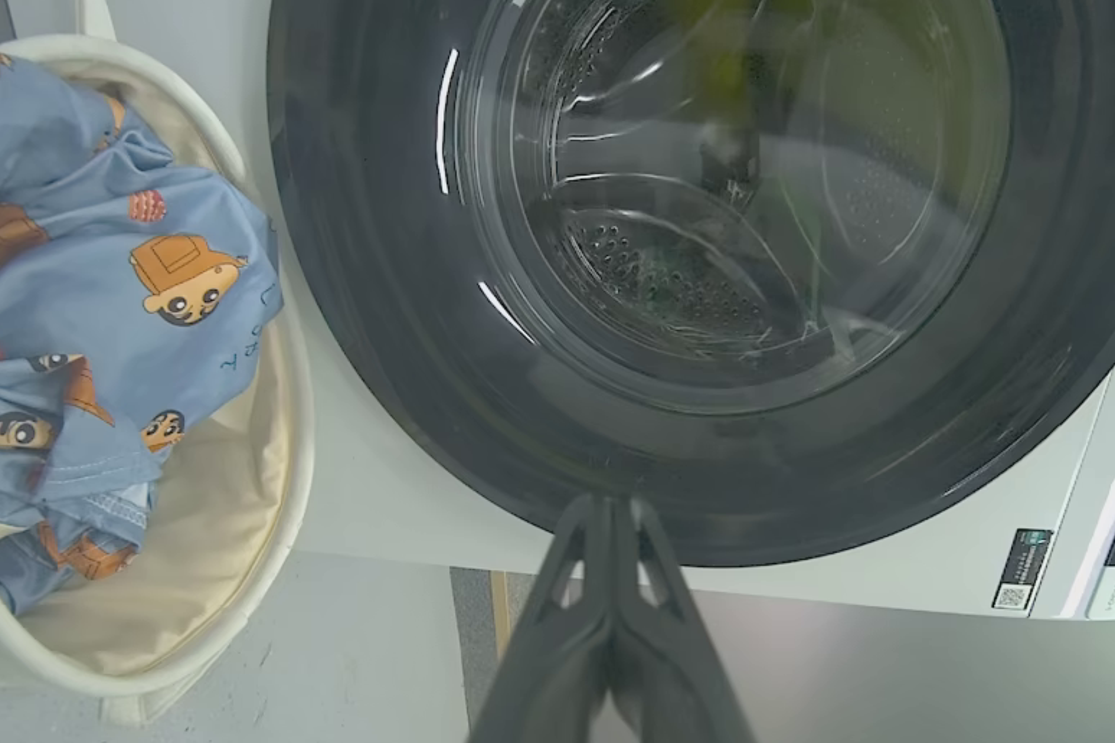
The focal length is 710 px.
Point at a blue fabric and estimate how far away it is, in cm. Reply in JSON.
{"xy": [92, 294], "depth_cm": 31.7}
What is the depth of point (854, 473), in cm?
42.4
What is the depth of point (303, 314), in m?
0.482
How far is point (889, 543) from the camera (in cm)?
48.6
